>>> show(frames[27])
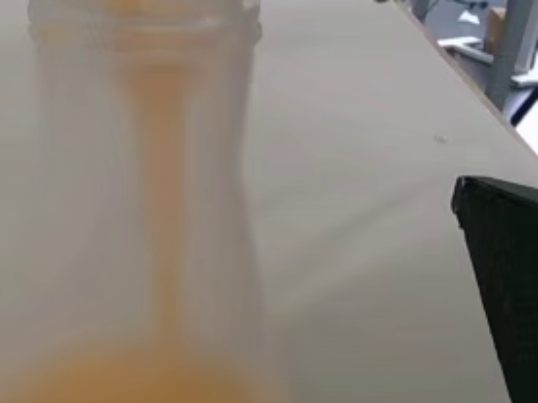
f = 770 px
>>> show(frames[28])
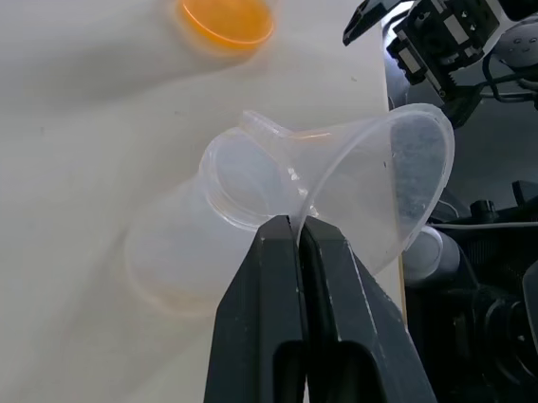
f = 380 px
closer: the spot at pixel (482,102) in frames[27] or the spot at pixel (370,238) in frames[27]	The spot at pixel (370,238) in frames[27].
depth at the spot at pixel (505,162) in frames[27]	41.5 cm.
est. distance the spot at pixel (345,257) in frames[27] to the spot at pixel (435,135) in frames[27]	15.7 cm.
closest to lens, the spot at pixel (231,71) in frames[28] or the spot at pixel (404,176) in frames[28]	The spot at pixel (404,176) in frames[28].
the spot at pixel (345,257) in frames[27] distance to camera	31.3 cm.
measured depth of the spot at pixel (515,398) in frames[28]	35.7 cm.
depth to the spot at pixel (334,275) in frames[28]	6.8 cm.
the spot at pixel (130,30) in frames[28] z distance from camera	31.1 cm.
